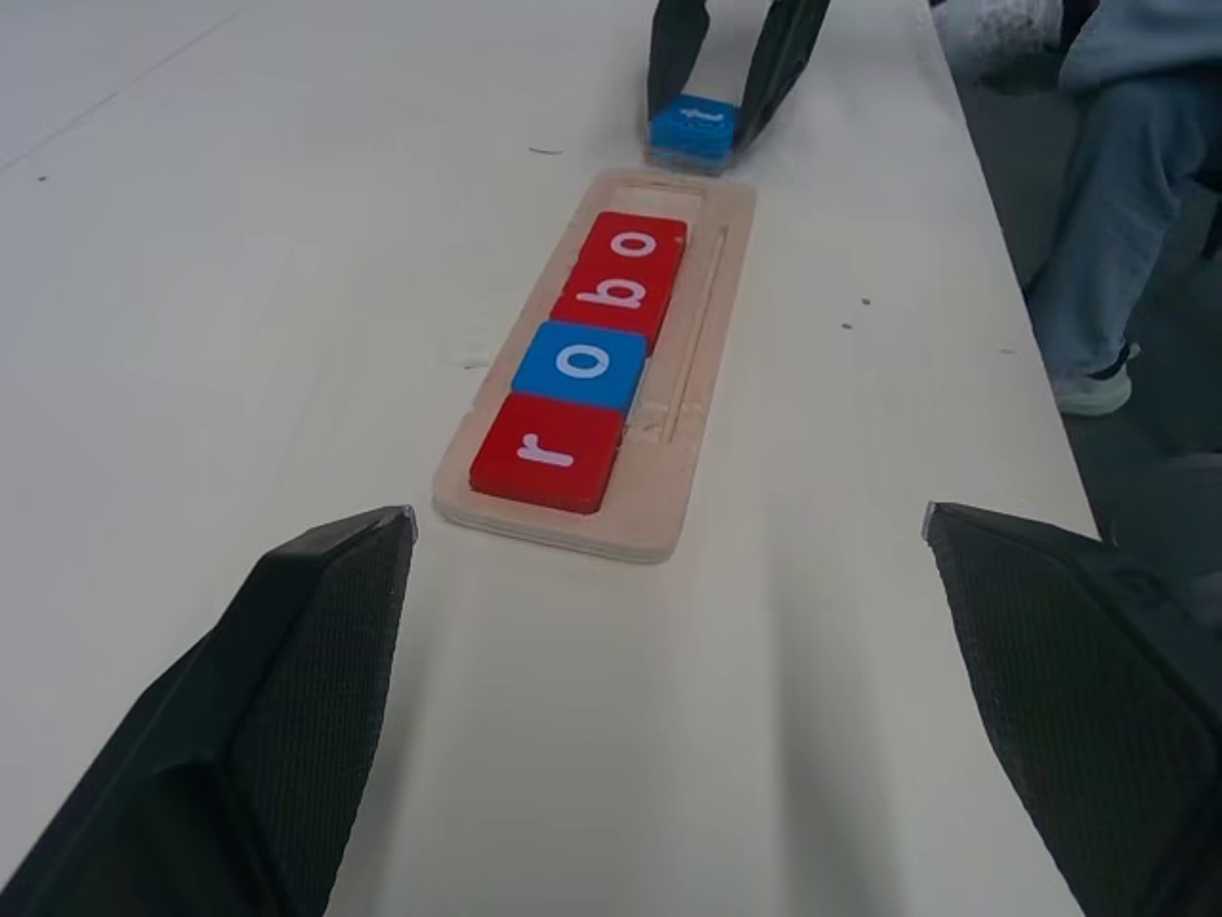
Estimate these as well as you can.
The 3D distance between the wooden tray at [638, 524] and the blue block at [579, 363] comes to 53 millimetres.
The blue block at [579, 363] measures 32 millimetres across.
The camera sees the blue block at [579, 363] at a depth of 212 millimetres.
